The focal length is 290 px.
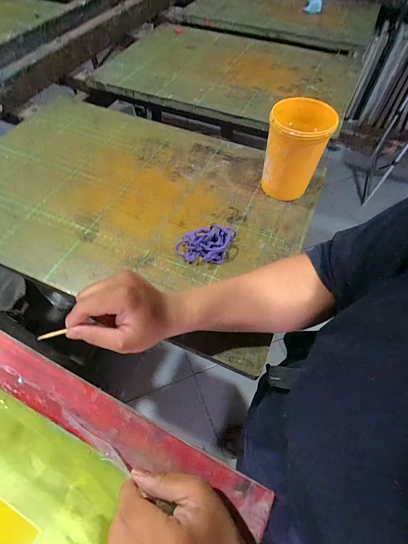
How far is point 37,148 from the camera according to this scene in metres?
0.551

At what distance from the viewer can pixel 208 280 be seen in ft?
1.279

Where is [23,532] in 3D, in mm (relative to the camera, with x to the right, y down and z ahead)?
(-139, 201, 220)

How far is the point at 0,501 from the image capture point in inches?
9.03

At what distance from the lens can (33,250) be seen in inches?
16.36

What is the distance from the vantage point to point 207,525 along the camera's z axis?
18.9cm

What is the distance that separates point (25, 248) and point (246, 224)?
1.089 feet

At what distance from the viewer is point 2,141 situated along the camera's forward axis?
562 millimetres

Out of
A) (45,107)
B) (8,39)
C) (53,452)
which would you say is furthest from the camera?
(8,39)

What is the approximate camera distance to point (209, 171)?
52.0 centimetres

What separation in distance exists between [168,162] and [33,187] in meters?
0.236

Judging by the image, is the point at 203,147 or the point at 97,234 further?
the point at 203,147

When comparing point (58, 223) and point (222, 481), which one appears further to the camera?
point (58, 223)

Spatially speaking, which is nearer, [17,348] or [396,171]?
[17,348]

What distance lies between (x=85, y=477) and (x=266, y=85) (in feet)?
3.259

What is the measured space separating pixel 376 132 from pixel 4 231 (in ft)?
8.492

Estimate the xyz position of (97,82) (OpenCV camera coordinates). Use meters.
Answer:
(-0.273, -0.483, 0.731)

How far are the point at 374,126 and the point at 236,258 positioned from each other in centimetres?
239.6

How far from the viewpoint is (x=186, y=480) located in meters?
0.219

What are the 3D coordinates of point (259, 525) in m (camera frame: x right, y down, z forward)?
(0.045, 0.208, 0.234)

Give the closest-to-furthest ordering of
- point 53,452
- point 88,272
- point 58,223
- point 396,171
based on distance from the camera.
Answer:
1. point 53,452
2. point 88,272
3. point 58,223
4. point 396,171

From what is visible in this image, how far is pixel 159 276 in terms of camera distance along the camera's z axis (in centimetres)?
39.2

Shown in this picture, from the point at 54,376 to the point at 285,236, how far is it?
0.350 m
